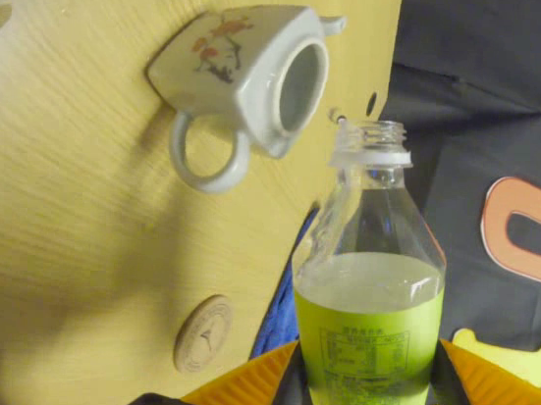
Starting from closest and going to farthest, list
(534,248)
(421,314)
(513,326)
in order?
(421,314)
(513,326)
(534,248)

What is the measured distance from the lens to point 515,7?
500mm

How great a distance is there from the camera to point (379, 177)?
0.113 meters

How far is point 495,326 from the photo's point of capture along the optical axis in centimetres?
51.3

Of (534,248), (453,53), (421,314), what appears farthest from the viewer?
(453,53)

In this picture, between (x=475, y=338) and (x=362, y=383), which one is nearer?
(x=362, y=383)

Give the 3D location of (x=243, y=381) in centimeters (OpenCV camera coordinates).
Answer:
(-1.7, 7.8, 10.5)

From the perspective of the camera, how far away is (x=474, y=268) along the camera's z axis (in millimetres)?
584

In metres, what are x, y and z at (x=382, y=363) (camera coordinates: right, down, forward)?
(0.038, 0.070, 0.099)

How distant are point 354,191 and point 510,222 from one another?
0.753m

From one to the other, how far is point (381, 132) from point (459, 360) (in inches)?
4.47

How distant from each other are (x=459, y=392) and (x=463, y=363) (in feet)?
0.075

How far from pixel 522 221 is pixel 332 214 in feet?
2.583

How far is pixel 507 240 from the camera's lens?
0.596 m

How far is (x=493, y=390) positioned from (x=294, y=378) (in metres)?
0.079

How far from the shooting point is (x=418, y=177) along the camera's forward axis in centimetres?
70.5

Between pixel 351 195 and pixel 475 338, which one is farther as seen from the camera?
pixel 475 338

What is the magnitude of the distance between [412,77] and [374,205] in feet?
3.142

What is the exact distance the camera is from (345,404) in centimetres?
10.9

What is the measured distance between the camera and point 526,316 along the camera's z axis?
0.504 meters

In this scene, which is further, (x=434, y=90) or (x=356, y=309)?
(x=434, y=90)

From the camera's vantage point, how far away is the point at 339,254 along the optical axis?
110 mm

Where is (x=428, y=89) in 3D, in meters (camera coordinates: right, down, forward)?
(0.471, -0.416, 0.837)
